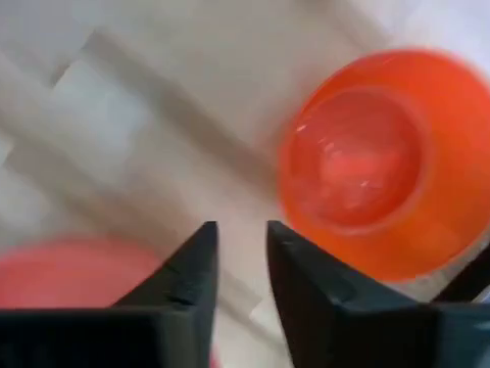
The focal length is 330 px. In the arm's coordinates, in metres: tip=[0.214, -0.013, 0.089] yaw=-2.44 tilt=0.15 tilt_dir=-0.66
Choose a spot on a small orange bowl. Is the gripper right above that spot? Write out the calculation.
Small orange bowl: at (399, 163)
Spot straight below the gripper: (240, 182)
Offset right in the image: about 0.098 m
Offset up in the image: about 0.013 m
Image right, in the arm's axes = (cos(yaw), sin(yaw)) = (cos(-2.44), sin(-2.44)) = (-0.764, -0.645)
Image up, in the arm's axes = (-sin(yaw), cos(yaw)) = (0.645, -0.764)
Move = offset right * image right + offset up * image up = 0.098 * (-0.764, -0.645) + 0.013 * (0.645, -0.764) = (-0.066, -0.073) m
New position = tip + move = (0.214, -0.013) + (-0.066, -0.073) = (0.148, -0.086) m
Distance to move = sqrt((-0.066)^2 + (-0.073)^2) = 0.098 m
Lined up (within 0.02 m)? 0.098 >= 0.02, so no
